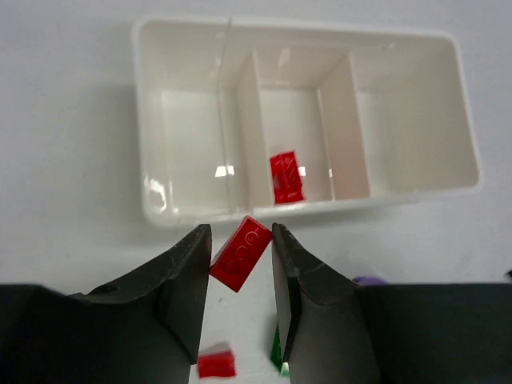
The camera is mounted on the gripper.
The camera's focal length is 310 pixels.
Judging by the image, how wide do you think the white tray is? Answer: 0.141 meters
